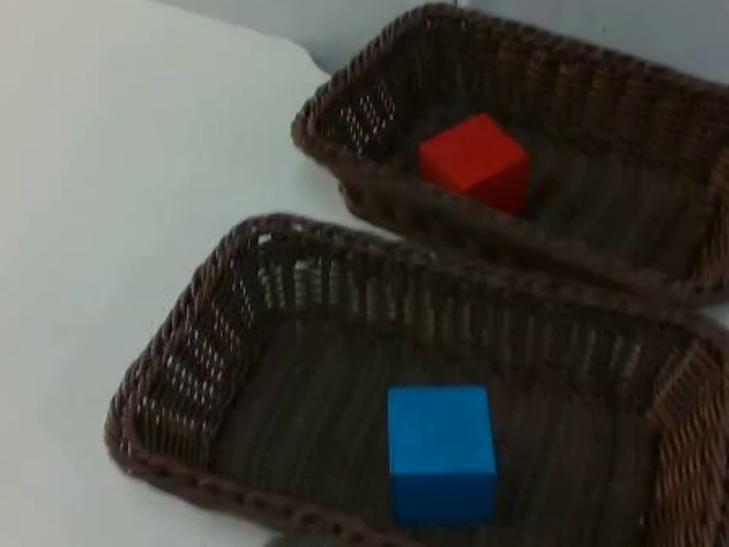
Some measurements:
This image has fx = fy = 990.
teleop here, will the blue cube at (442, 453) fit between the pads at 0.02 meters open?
No.
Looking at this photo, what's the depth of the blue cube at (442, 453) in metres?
I'd estimate 0.466 meters.
